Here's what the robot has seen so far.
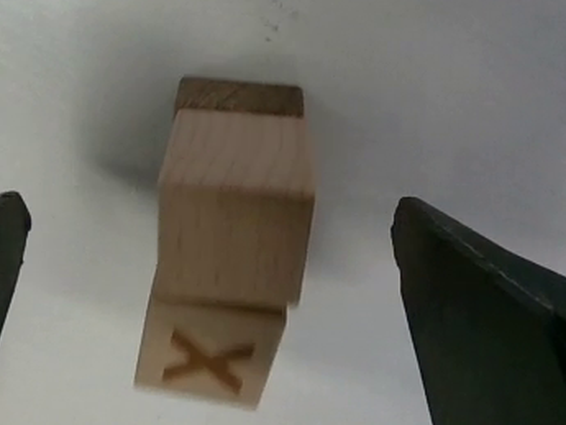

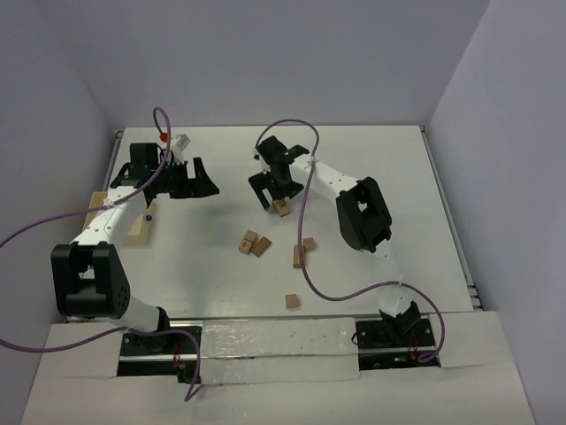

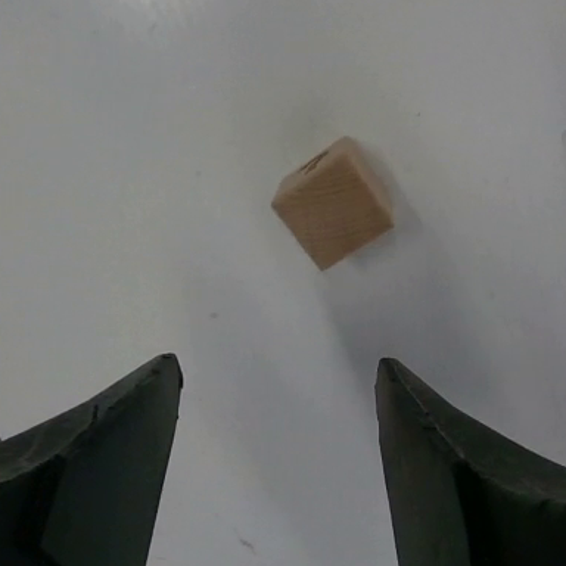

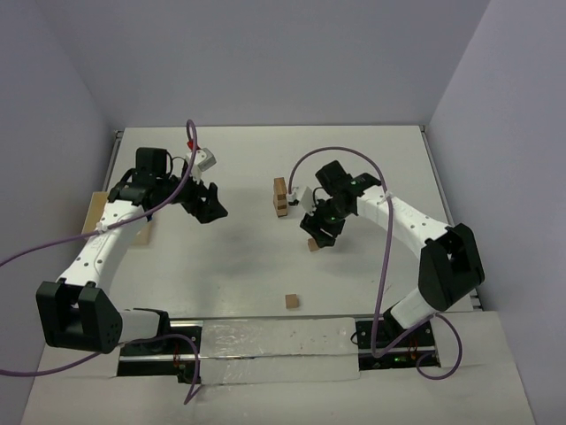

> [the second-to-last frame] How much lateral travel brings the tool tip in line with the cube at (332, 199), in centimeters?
right: 1.6 cm
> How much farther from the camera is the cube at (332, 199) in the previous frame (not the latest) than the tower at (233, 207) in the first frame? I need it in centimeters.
6.4 cm
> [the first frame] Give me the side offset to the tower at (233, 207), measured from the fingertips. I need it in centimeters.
right: 0.6 cm
